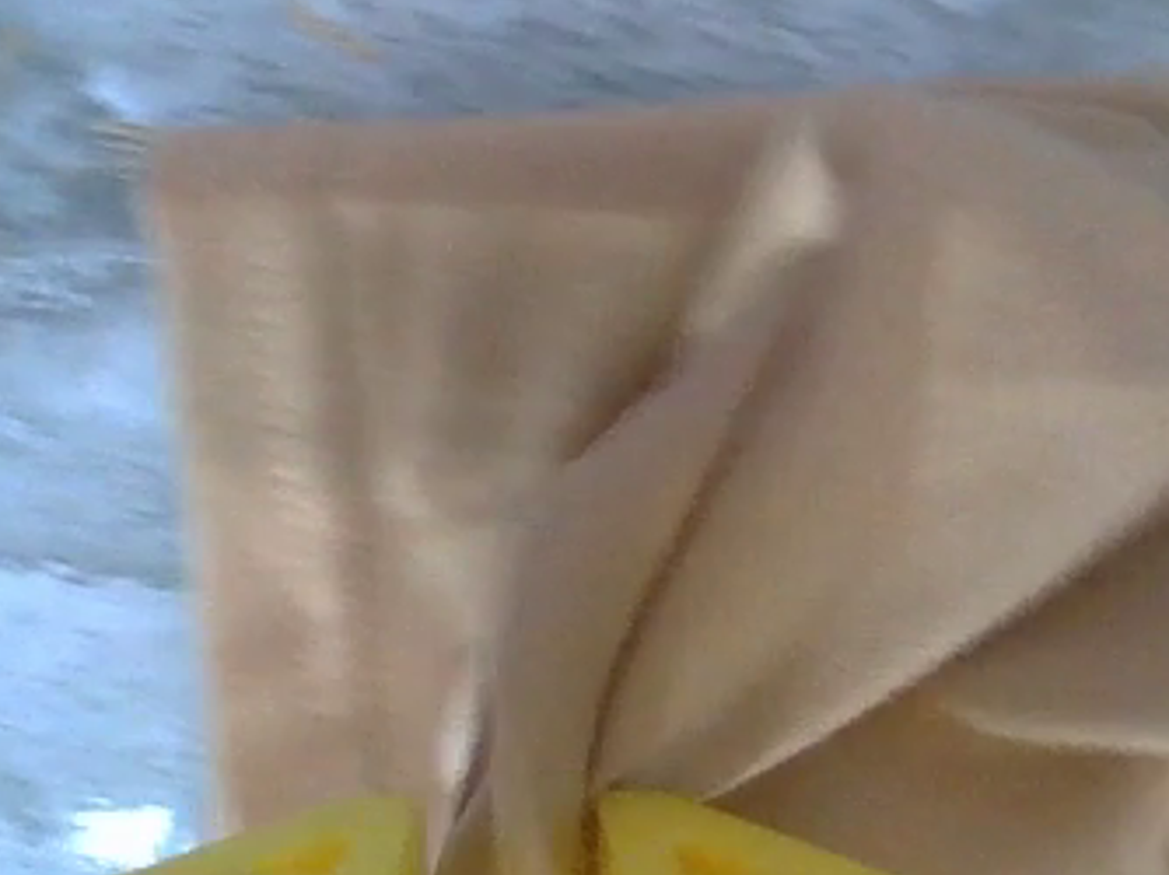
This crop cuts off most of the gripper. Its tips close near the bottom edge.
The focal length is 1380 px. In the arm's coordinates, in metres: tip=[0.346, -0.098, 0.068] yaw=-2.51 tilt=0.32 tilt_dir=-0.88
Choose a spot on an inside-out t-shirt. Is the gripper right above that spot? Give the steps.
Inside-out t-shirt: pixel (1030, 456)
Where the gripper would land: (507, 829)
Offset right in the picture ≈ 0.043 m
Offset up in the picture ≈ 0.023 m
Picture right, in the arm's axes = (cos(yaw), sin(yaw)) = (cos(-2.51), sin(-2.51)) = (-0.807, -0.590)
Picture up, in the arm's axes = (-sin(yaw), cos(yaw)) = (0.590, -0.807)
Move = offset right · picture right + offset up · picture up = 0.043 · (-0.807, -0.590) + 0.023 · (0.590, -0.807) = (-0.021, -0.044) m
New position = tip + move = (0.346, -0.098) + (-0.021, -0.044) = (0.325, -0.142) m
Length of the move = √((-0.021)² + (-0.044)²) = 0.049 m
Lined up (within 0.02 m)? 0.049 ≥ 0.02, so no
